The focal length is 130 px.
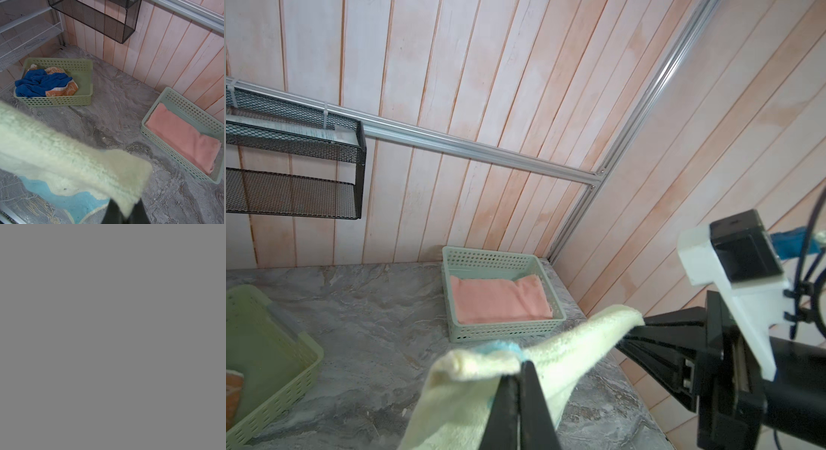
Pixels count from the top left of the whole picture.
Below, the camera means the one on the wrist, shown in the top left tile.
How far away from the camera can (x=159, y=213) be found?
0.434 m

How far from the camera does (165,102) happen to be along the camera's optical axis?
642 millimetres

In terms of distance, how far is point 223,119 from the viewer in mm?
588

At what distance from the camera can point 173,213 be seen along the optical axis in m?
0.435

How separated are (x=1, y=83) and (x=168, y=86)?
79.5 cm

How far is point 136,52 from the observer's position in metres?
0.609

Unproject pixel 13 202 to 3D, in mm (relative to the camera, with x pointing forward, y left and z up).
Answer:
(443, 311, -271)

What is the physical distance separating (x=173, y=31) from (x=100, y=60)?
42.4 cm

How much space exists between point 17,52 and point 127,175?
650 millimetres

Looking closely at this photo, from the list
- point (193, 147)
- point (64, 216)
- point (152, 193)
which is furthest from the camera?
point (193, 147)

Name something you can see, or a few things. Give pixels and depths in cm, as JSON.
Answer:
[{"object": "orange towel", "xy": [62, 90], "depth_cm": 55.8}, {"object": "crumpled blue towel", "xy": [41, 82], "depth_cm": 54.6}, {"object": "folded salmon-pink towel", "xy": [184, 136], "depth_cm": 54.9}, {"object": "pale green basket", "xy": [196, 114], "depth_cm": 57.8}]

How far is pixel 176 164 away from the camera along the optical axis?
20.11 inches

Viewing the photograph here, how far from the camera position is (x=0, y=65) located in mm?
497

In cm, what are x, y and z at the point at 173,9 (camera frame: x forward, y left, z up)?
(39.9, -21.0, 32.5)

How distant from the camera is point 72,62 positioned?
64.2cm

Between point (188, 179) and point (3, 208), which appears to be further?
point (188, 179)

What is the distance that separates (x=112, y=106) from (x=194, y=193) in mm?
484

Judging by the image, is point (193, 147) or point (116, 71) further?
point (116, 71)
